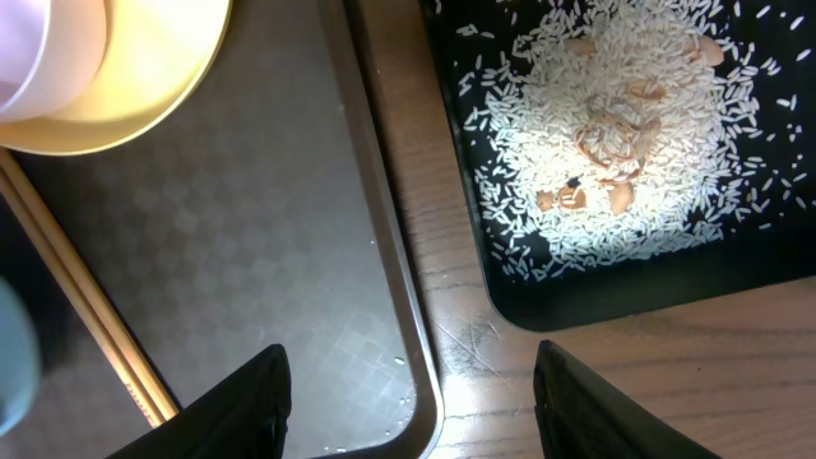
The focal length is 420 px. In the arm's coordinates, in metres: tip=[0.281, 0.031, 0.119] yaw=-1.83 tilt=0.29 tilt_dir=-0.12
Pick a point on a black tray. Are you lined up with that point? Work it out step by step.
Black tray: pixel (746, 262)
Spot straight below the gripper: (415, 258)
Offset right in the image: about 0.163 m
Offset up in the image: about 0.005 m
Image right, in the arm's axes = (cos(yaw), sin(yaw)) = (cos(-1.83), sin(-1.83)) = (-0.256, -0.967)
Image up, in the arm's axes = (-sin(yaw), cos(yaw)) = (0.967, -0.256)
Move = offset right * image right + offset up * image up = 0.163 * (-0.256, -0.967) + 0.005 * (0.967, -0.256) = (-0.037, -0.159) m
Goal = tip + move = (0.281, 0.031) + (-0.037, -0.159) = (0.244, -0.128) m
Distance to move = sqrt((-0.037)^2 + (-0.159)^2) = 0.163 m
Lined up (within 0.02 m)? 0.163 >= 0.02, so no
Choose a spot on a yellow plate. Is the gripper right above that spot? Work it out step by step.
Yellow plate: pixel (166, 32)
Spot straight below the gripper: (415, 258)
Offset right in the image: about -0.126 m
Offset up in the image: about 0.115 m
Image right, in the arm's axes = (cos(yaw), sin(yaw)) = (cos(-1.83), sin(-1.83)) = (-0.256, -0.967)
Image up, in the arm's axes = (-sin(yaw), cos(yaw)) = (0.967, -0.256)
Move = offset right * image right + offset up * image up = -0.126 * (-0.256, -0.967) + 0.115 * (0.967, -0.256) = (0.143, 0.092) m
Goal = tip + move = (0.281, 0.031) + (0.143, 0.092) = (0.424, 0.123) m
Distance to move = sqrt(0.143^2 + 0.092^2) = 0.170 m
Lined up (within 0.02 m)? 0.170 >= 0.02, so no
